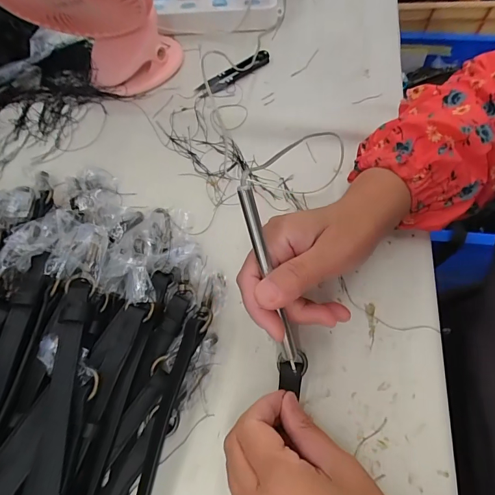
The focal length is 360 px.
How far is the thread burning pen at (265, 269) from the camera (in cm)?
23.3
